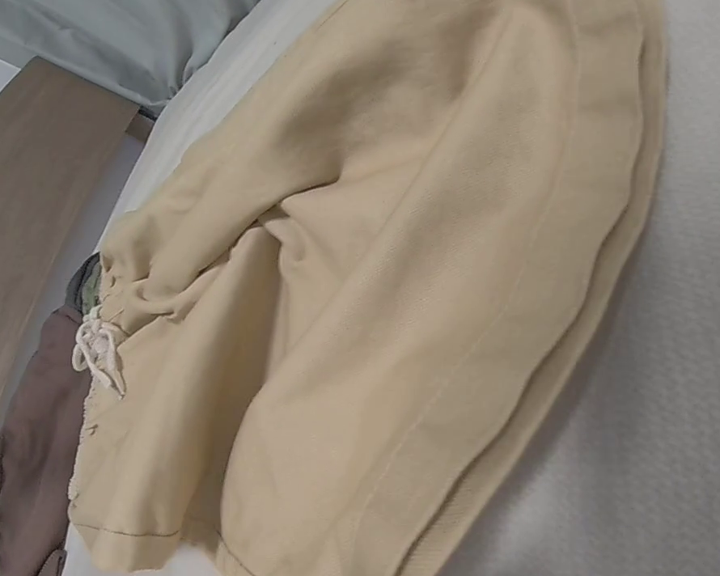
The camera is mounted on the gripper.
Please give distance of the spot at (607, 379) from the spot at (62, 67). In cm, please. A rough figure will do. 160 cm
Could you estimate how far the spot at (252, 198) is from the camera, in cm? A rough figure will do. 17 cm
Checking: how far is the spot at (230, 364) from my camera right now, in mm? 156 mm
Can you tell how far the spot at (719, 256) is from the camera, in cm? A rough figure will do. 7 cm
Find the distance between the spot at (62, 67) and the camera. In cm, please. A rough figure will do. 111 cm
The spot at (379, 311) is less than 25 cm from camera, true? yes
